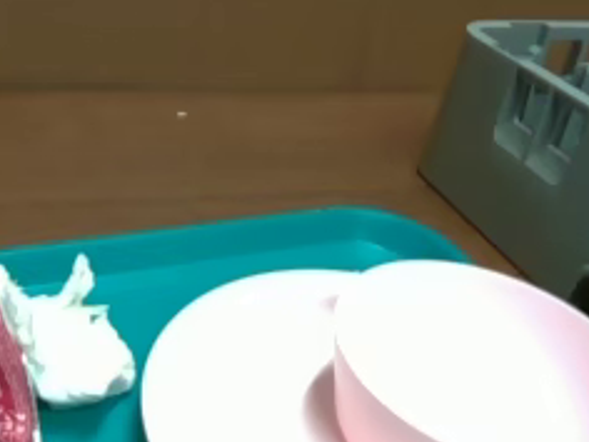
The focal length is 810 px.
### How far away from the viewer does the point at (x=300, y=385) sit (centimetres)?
36cm

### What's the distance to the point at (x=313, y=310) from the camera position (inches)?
15in

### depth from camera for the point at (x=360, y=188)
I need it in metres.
0.54m

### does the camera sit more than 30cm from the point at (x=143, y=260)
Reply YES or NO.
YES

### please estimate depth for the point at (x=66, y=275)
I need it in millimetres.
392mm

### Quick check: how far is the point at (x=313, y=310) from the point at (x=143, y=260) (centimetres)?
9cm

